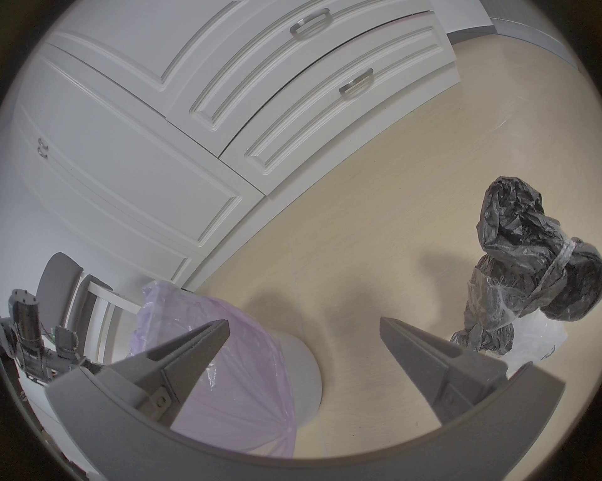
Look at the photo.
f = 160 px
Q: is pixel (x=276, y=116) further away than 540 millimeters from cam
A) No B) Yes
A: A
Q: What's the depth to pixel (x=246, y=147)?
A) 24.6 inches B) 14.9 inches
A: B
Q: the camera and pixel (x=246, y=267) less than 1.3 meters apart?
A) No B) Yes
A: B
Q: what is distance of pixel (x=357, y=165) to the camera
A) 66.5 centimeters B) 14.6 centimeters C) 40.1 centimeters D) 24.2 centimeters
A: C
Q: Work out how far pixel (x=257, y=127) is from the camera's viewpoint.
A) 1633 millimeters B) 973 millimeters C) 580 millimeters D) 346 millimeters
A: D
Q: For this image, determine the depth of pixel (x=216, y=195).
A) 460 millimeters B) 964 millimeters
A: A
